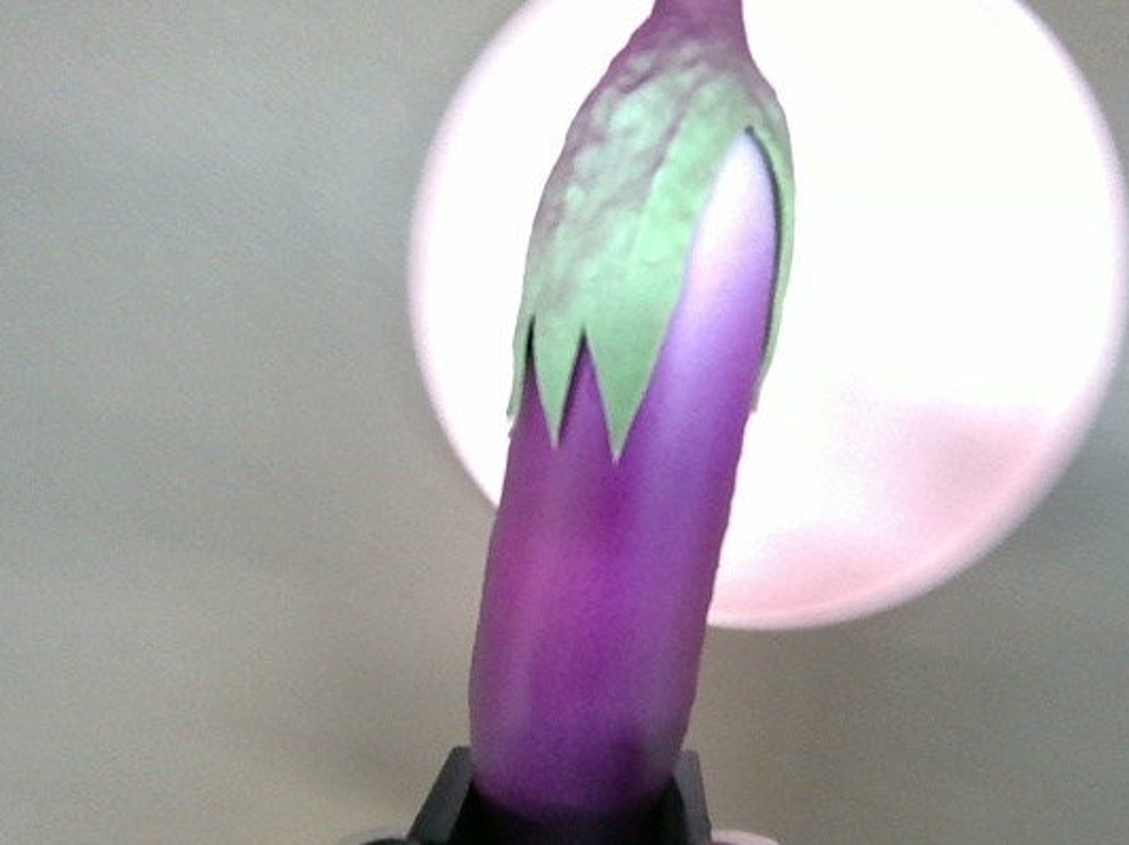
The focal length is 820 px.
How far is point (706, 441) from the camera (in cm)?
11.5
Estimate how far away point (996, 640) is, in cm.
28.2
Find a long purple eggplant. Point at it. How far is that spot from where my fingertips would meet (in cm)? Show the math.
Where the fingertips would meet: pixel (571, 827), depth: about 16.4 cm
Long purple eggplant: pixel (670, 189), depth: about 10.3 cm
Ahead = object depth - fingertip depth = 10.3 - 16.4 = -6.1 cm
Right of the fingertips: about 1.6 cm
Down from the fingertips: about -10.3 cm
Total distance = sqrt(ahead^2 + right^2 + down^2) = sqrt((-6.1)^2 + 1.6^2 + (-10.3)^2) = 12.1 cm
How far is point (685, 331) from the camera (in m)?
0.11
